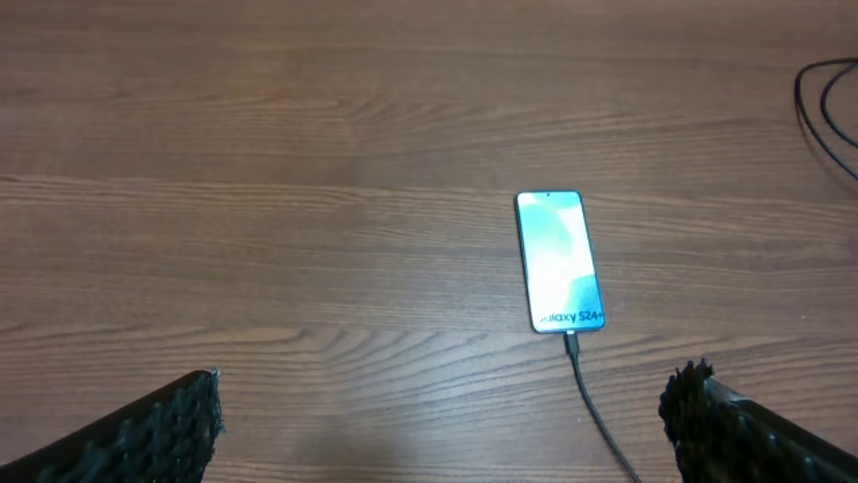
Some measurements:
In the real world, how wide is the phone located at [565, 294]?
7.5 centimetres

What size is the phone located at [565, 294] along its longest edge?
15.3 centimetres

